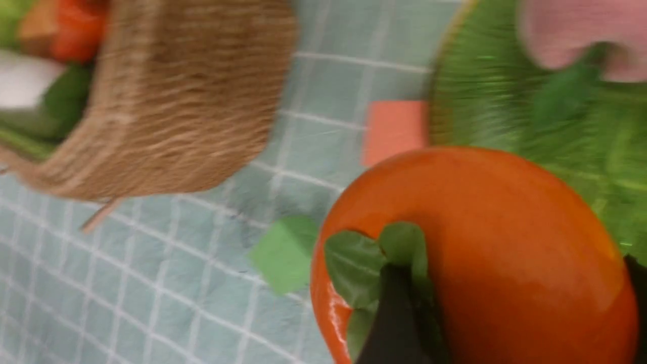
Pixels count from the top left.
What's the distance to the surface at column 241, row 41 from the camera position (cm)? Leave out the unit. 28.1
What's the depth to the surface at column 296, row 41 (cm)? Leave out the unit. 32.6
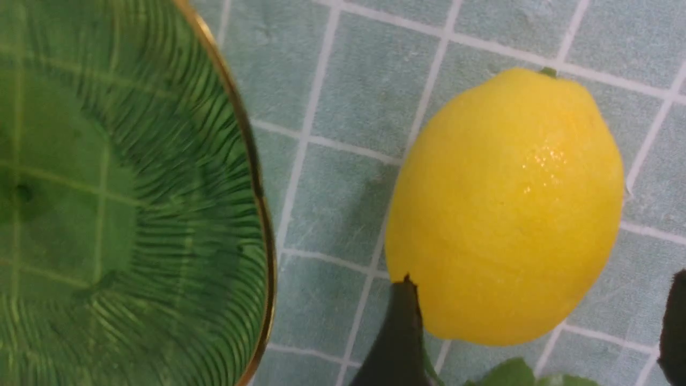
What's the distance to the surface at column 9, row 352 from the camera position (cm)? Leave out the unit. 24.8
What's the depth to the surface at column 105, row 197 (cm)? Leave out the unit. 21.5
